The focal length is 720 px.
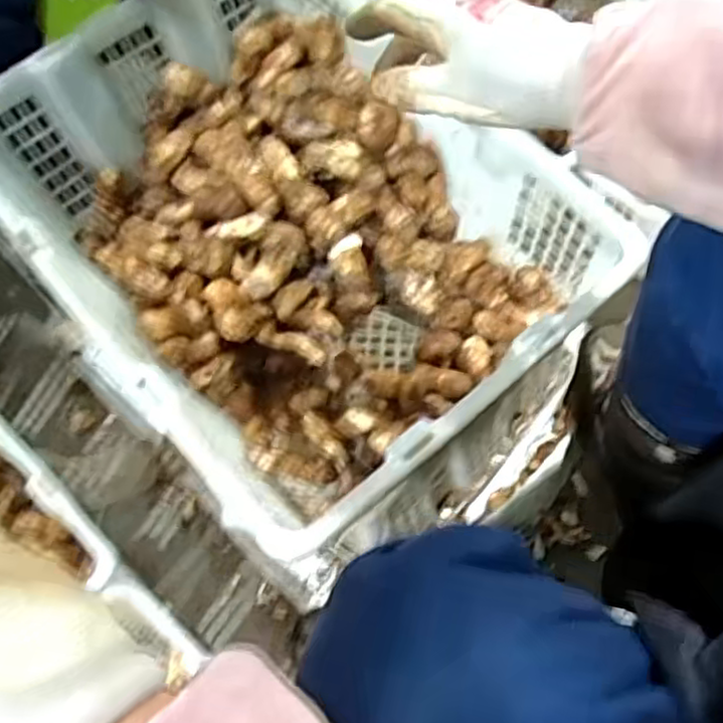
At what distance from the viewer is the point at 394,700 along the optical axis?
308 mm

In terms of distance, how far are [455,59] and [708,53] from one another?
0.441 ft

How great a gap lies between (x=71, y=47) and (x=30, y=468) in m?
0.394

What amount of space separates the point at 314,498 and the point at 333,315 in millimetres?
169

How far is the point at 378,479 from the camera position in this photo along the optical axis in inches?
18.34

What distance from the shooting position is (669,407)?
0.547 m

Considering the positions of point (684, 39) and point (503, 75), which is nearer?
point (684, 39)

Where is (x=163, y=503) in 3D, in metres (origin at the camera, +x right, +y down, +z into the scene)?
(-0.238, 0.174, 0.890)

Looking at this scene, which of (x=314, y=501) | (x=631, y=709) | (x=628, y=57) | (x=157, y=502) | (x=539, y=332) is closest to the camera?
(x=631, y=709)

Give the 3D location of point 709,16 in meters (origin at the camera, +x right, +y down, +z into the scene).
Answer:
(0.164, -0.162, 0.329)

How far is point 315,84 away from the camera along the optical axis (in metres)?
0.708

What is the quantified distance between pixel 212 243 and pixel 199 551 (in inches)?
15.32

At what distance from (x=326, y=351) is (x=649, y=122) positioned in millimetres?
388

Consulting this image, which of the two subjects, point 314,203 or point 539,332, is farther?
point 314,203

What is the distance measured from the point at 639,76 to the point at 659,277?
0.485ft

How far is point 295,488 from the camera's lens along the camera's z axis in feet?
2.068

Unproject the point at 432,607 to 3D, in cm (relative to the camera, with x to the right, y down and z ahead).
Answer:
(3.4, 11.6, 33.2)

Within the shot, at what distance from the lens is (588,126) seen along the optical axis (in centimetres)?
37.1

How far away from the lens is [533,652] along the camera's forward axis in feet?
1.043

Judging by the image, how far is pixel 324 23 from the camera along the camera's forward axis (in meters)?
0.666

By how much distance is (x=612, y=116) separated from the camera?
14.03 inches

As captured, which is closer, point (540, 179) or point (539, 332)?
point (539, 332)

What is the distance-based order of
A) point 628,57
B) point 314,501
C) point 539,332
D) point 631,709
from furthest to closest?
point 314,501 → point 539,332 → point 628,57 → point 631,709
